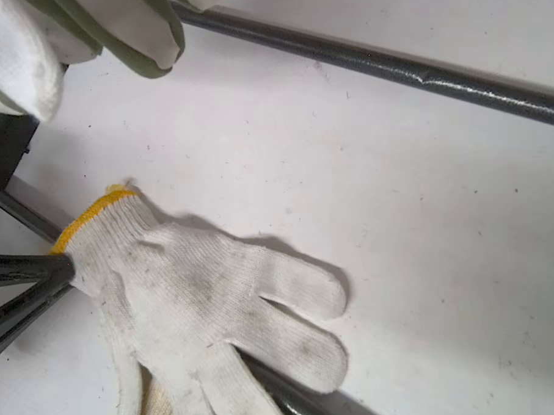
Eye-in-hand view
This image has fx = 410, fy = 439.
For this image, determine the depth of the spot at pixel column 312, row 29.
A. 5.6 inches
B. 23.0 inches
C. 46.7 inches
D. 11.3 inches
D

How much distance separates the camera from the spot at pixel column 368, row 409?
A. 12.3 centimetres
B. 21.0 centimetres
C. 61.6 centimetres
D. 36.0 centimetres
B

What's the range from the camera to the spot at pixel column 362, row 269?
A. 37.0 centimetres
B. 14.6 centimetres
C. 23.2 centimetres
C

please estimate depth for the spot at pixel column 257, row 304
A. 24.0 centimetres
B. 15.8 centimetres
A

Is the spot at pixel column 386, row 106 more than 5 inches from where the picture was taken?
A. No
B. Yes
B

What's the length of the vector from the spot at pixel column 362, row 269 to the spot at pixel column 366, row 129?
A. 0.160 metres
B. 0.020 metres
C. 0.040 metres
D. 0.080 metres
D

